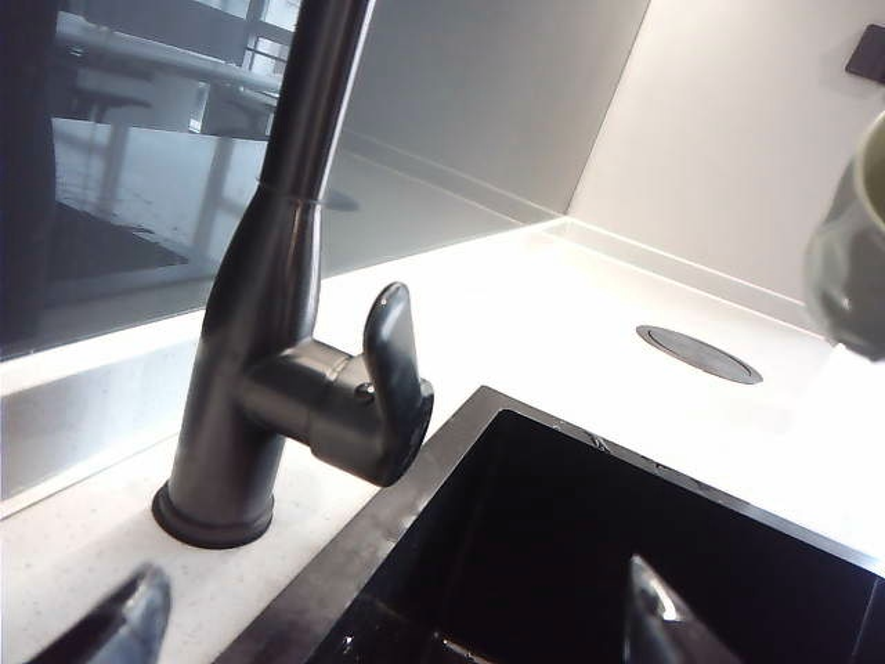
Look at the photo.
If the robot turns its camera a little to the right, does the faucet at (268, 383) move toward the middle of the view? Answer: no
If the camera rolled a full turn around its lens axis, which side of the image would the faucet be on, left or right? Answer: left
